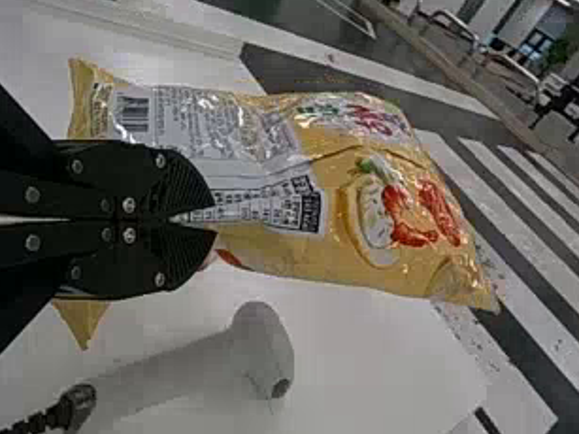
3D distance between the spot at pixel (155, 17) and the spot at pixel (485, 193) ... 3.1 metres
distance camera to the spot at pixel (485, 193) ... 3.2 metres
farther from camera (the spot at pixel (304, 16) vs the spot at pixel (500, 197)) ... the spot at pixel (304, 16)
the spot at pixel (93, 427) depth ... 0.3 metres
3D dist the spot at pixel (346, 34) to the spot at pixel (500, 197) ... 3.0 metres
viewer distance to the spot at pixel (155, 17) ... 0.7 metres
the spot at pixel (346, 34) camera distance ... 5.1 metres
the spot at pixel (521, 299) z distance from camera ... 2.2 metres
